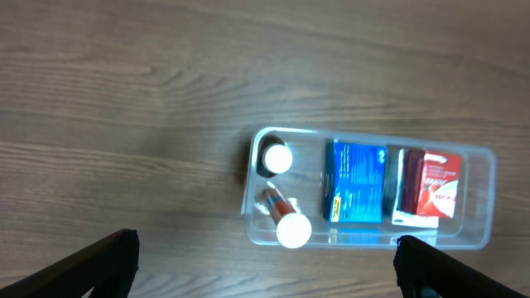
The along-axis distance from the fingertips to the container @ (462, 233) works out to 22 cm.
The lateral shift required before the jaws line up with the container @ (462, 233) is 28 cm to the right.
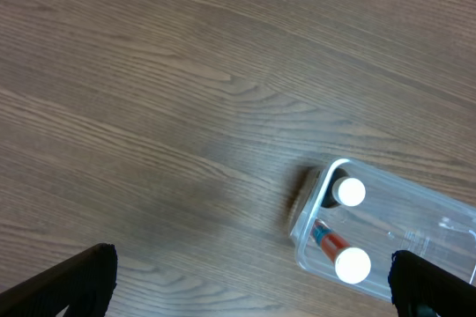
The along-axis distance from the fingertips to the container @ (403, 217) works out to 27 cm.
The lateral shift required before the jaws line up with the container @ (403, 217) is 22 cm to the right.
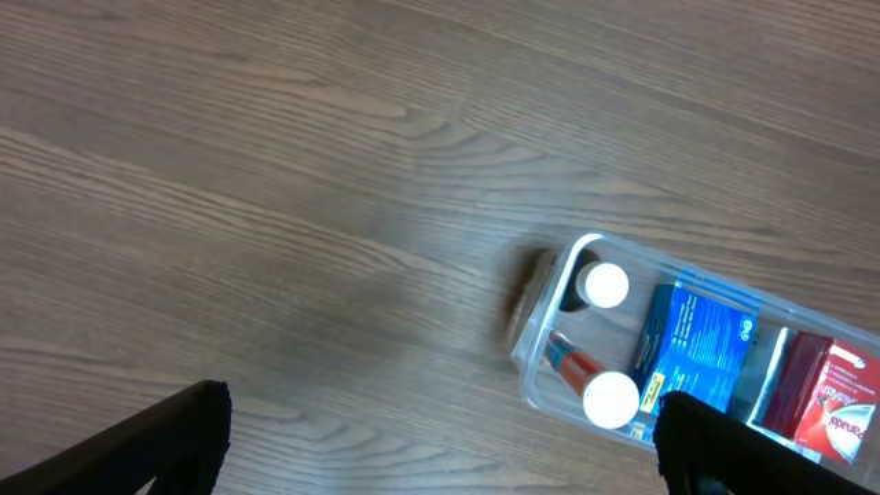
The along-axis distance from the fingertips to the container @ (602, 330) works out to 27 cm.
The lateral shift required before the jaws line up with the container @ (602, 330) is 15 cm to the right.
